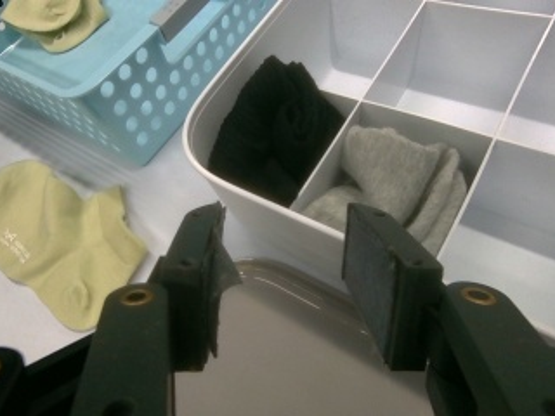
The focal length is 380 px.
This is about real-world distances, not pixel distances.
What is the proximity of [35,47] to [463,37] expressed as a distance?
0.394 metres

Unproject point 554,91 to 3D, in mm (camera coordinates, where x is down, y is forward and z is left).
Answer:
(-64, 217, -151)

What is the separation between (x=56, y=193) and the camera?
10.31 inches

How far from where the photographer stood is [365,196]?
0.172 meters

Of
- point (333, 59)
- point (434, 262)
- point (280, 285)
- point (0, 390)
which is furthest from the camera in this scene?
point (333, 59)

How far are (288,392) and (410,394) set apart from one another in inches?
2.12

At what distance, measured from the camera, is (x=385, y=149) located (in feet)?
0.525

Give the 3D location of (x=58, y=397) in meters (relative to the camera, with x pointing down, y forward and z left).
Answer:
(0.032, 0.060, 0.037)

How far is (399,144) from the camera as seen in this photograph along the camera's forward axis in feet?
0.510

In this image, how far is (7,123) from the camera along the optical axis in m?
0.323

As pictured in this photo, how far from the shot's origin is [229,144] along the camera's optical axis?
18.2 centimetres

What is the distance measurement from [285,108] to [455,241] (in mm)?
111

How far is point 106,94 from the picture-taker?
0.211m

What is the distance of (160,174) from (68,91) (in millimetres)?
83

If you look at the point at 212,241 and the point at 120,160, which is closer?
the point at 212,241

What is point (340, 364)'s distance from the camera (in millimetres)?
180

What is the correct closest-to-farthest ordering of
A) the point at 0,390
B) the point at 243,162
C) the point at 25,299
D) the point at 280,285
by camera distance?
the point at 0,390 → the point at 243,162 → the point at 280,285 → the point at 25,299

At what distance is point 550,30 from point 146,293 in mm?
228

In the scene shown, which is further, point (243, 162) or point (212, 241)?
point (243, 162)

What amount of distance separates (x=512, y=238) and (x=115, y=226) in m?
0.231

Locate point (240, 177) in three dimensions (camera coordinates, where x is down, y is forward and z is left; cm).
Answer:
(-1.4, 17.9, 1.8)

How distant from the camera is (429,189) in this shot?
162mm
